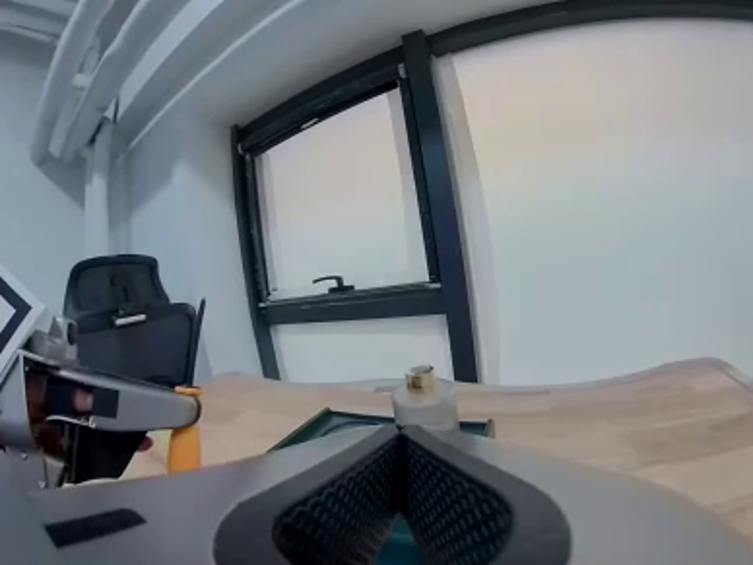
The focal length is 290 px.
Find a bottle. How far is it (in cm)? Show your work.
Location: (425, 402)
Endpoints: (392, 397), (455, 397)
Size in pixels = 455 - 392 = 63 px
Actual size ≈ 6.1 cm
Distance from the camera = focal length · actual size / size in pixels = 290 · 6.1 / 63 = 28.1 cm
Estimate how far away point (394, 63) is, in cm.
86.0
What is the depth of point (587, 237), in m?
0.771
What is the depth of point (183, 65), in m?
0.864
